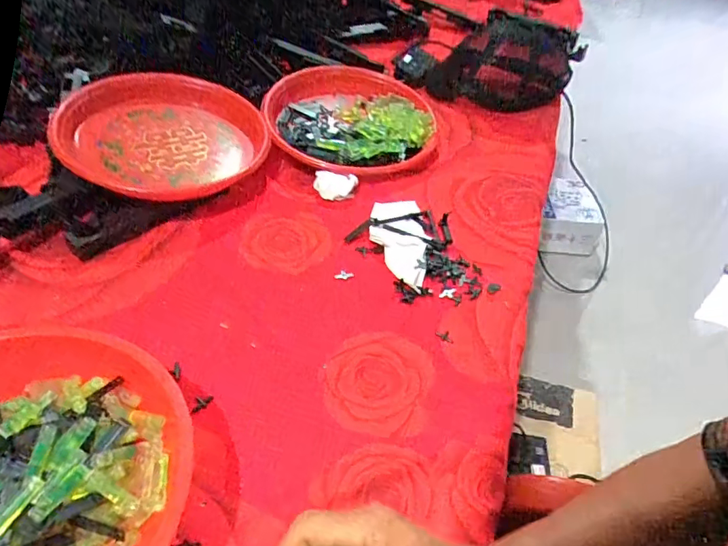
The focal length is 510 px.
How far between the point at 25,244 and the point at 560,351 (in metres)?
1.25

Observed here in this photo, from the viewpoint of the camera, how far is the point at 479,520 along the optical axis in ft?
1.26

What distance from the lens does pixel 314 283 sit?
552 mm

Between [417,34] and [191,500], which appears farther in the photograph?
[417,34]

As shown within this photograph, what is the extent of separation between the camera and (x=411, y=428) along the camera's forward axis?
43.2 cm

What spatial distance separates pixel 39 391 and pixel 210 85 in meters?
0.51

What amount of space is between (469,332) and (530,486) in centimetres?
15.8

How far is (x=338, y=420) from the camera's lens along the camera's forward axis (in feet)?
1.43

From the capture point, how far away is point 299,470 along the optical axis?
39.8 centimetres

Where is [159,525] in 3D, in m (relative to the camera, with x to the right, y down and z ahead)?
(-0.129, 0.160, 0.321)

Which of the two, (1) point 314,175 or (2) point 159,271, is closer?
(2) point 159,271

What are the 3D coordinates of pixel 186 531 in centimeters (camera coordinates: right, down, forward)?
(-12.8, 18.6, 36.5)

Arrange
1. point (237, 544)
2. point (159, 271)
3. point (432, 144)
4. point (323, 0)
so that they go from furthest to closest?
point (323, 0), point (432, 144), point (159, 271), point (237, 544)

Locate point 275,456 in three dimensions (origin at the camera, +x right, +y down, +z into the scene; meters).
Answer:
(-0.071, 0.147, 0.406)

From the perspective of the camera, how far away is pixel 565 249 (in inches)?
55.41

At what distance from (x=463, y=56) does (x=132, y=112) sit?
617 millimetres

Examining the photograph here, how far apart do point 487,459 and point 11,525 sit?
1.115 ft

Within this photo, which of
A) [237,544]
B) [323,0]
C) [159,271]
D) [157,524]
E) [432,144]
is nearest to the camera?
[157,524]

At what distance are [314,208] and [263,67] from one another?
1.165ft

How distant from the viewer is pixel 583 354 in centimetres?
143.2

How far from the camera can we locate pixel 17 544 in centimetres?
32.1

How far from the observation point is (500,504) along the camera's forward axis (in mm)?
395

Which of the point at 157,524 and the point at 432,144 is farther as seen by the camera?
the point at 432,144
